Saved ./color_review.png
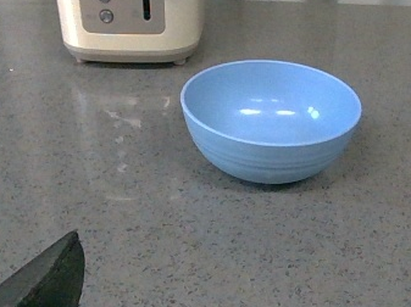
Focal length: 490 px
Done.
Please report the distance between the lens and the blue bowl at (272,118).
42.3 centimeters
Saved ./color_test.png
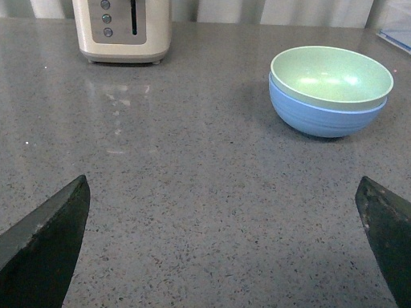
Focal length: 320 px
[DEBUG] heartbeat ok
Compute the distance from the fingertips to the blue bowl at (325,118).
26.3 centimeters
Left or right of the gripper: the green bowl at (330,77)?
right
